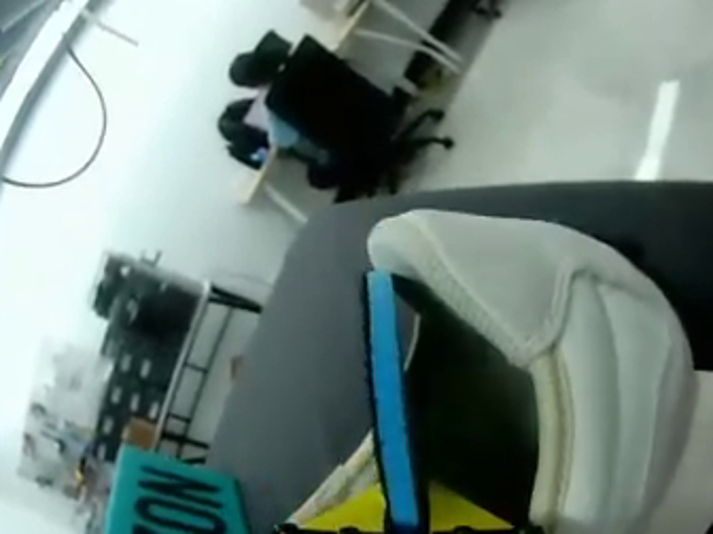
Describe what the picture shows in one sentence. A tilted view of a bright room shows a pale, padded item with a dark opening on a grey surface, with a blue strip and yellow parts in front of it and a teal object with black lettering at the lower left.
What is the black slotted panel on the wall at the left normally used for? Hanging up tools and supplies
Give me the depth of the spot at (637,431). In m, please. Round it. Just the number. 0.08
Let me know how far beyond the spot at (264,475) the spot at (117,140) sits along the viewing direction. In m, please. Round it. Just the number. 2.22
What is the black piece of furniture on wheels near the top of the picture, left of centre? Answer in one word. Chair
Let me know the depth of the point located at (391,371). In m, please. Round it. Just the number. 0.10
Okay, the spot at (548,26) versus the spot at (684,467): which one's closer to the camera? spot at (684,467)
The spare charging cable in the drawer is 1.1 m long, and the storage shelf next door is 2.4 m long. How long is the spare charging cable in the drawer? 1.1 m
